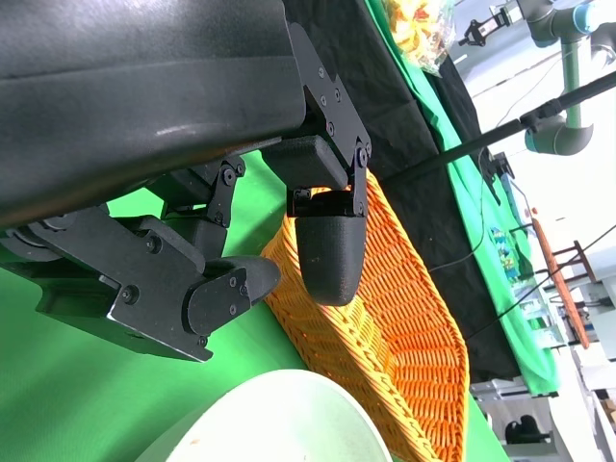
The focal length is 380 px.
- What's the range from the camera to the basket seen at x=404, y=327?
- 46.5 cm
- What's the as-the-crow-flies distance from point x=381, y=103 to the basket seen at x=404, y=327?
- 49.0 cm
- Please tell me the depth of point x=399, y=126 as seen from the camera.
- 78.2 cm
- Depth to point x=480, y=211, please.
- 88.6 cm
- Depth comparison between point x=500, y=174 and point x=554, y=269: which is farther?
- point x=500, y=174
